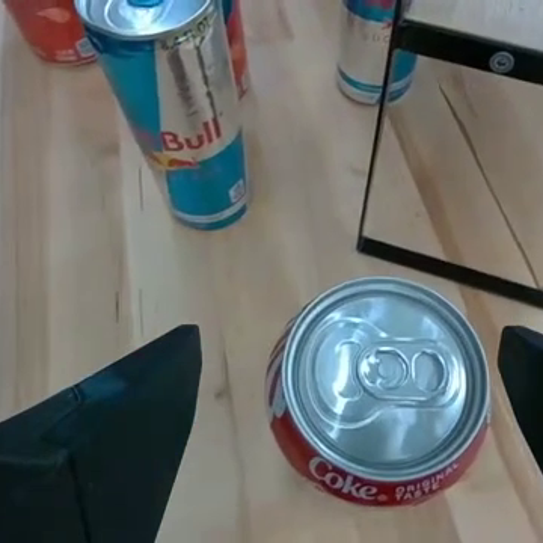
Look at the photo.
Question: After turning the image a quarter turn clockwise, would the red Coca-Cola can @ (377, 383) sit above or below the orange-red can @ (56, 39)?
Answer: below

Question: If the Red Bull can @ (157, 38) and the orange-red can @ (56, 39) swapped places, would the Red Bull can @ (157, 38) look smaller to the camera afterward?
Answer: yes

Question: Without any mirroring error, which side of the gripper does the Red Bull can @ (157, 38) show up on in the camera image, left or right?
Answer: left

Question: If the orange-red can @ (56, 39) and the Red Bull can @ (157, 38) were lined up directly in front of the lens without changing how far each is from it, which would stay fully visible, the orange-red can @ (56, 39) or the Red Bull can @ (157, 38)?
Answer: the Red Bull can

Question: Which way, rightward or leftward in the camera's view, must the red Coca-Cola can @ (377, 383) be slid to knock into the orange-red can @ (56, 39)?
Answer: leftward

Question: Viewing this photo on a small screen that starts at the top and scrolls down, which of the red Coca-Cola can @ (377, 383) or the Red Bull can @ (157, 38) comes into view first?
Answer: the Red Bull can

